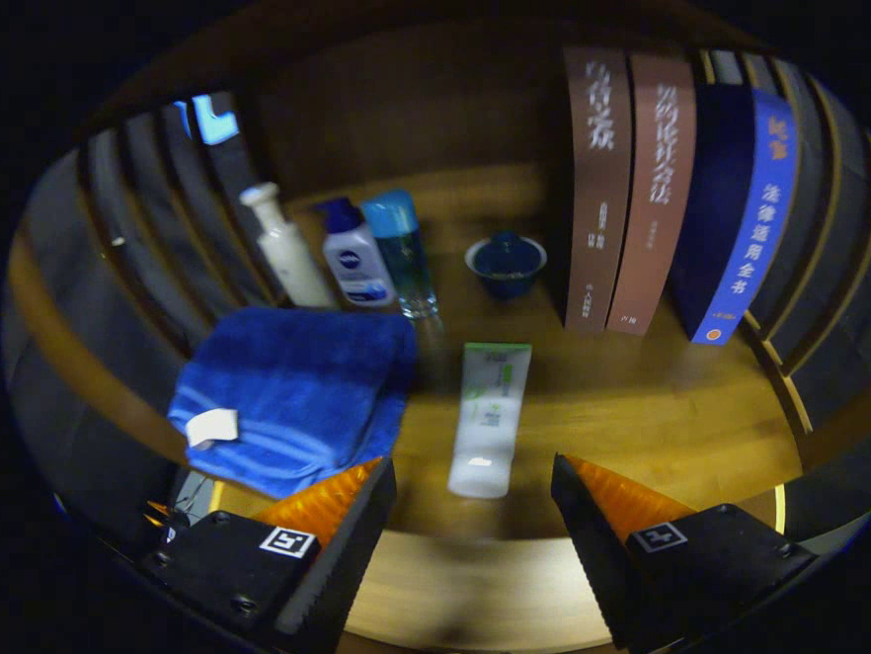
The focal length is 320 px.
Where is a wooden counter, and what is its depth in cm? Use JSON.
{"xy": [664, 413], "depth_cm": 20.4}
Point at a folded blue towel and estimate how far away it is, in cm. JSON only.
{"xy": [299, 393], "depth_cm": 18.3}
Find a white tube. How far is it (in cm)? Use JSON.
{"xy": [490, 419], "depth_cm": 22.1}
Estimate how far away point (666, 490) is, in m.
0.162
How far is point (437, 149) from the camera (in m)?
0.290
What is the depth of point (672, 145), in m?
0.129
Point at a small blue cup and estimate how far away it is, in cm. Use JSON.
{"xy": [507, 263], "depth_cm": 28.9}
